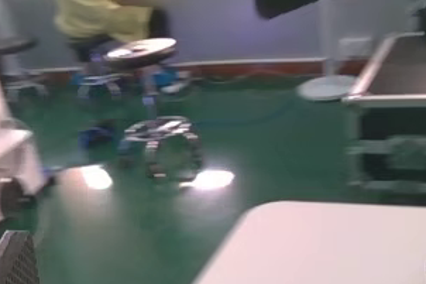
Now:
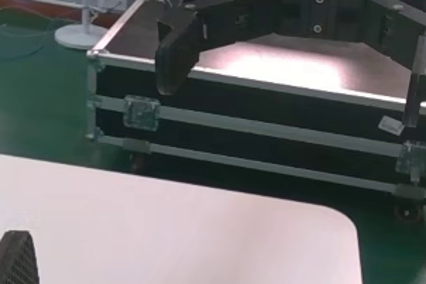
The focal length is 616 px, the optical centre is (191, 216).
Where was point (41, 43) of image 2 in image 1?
[286, 101]
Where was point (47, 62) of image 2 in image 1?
[294, 119]
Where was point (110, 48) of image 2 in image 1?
[370, 90]
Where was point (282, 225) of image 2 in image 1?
out of view
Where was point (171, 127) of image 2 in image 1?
out of view
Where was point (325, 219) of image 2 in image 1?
out of view
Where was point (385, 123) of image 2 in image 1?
out of view
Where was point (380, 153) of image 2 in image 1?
out of view
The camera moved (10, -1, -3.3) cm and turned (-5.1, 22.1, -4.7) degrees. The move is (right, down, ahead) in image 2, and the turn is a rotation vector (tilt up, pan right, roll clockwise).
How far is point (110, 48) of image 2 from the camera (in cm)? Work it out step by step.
In image 1: (370, 90)
Lens distortion: small
Without the rotation = (370, 90) rotated by (5.1, -22.1, 4.7) degrees = (140, 42)
Disparity in x = 140 - 110 = 30 px
Pixels from centre = 140 - 191 = -51 px
Depth = (focal length · move right - pixels from centre · move ahead) / disparity = (616 · 10 - (-51) · (-3.3)) / 30 = (6160 - 168.3) / 30 = 5991.7 / 30 = 199.7 cm
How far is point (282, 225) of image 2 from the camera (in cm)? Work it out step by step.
In image 1: out of view, so can't triangulate
Estimated depth ≈ 78.8 cm
